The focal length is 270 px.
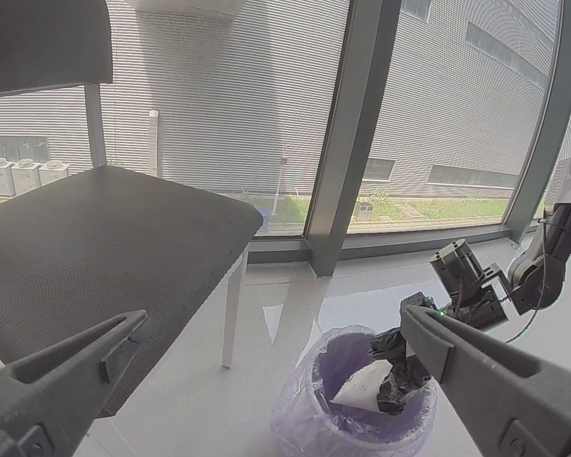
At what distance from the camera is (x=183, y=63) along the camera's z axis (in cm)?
63.3

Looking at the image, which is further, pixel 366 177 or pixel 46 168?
pixel 366 177

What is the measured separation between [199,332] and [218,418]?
9.45 inches

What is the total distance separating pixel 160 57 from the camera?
60.5 cm

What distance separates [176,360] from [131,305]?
1.599 feet

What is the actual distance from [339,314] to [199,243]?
652 mm

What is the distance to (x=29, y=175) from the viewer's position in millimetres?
647

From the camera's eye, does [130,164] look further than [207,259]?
Yes

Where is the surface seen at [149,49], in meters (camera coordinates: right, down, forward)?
(-0.370, -0.472, 0.585)

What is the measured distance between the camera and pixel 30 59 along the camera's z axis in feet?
0.85

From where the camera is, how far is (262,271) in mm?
965

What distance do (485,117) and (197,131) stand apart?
1247mm

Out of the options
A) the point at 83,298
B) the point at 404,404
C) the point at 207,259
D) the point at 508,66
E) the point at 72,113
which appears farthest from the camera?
the point at 508,66

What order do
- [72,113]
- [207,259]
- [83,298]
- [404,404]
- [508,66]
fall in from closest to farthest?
1. [83,298]
2. [207,259]
3. [404,404]
4. [72,113]
5. [508,66]

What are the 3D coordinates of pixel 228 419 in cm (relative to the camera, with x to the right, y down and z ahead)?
(-11.4, 41.6, 53.4)

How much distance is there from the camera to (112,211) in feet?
1.11

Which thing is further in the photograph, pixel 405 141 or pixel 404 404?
pixel 405 141

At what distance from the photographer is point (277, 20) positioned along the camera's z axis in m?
0.63

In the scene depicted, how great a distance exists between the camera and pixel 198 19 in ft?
1.90

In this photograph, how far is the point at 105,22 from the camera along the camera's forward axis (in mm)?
357

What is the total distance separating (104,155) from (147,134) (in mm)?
236

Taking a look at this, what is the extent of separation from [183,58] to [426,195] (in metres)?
1.11

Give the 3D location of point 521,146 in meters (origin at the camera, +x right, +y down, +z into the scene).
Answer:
(1.349, -0.402, 1.223)
